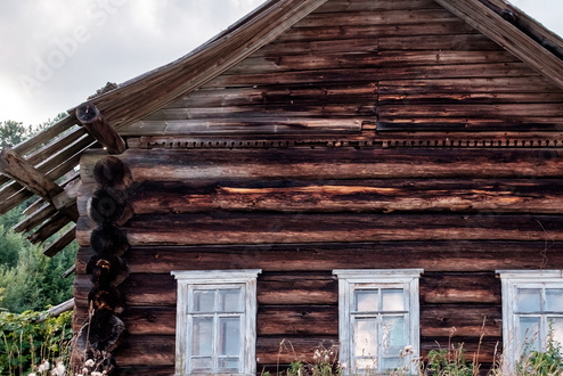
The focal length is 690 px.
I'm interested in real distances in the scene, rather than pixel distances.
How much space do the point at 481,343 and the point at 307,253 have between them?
2239mm

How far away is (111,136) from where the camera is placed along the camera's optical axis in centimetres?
816

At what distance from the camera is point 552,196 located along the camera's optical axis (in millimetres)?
7609

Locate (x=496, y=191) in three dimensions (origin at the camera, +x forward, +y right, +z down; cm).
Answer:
(771, 247, 4)

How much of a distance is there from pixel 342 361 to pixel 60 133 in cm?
428

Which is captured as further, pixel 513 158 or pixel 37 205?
pixel 37 205

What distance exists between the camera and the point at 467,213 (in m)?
7.77

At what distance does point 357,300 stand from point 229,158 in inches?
88.1

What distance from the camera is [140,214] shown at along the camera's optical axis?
8.37 meters

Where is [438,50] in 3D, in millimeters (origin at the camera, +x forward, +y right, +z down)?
(8293, 1905, -1674)

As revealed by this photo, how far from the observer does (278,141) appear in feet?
27.0

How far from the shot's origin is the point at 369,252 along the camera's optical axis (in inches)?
309

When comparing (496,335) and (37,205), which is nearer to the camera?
(496,335)

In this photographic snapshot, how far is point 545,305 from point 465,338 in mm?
986

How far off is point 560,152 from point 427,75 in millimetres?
1818

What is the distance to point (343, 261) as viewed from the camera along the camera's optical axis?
7.87 meters

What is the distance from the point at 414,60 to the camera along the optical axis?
829 cm

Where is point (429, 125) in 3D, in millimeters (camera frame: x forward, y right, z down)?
(8010, 1737, -736)

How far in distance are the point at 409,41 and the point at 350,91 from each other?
98 centimetres

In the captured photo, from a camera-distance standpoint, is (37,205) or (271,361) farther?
(37,205)

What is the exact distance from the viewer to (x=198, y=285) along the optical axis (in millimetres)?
8123
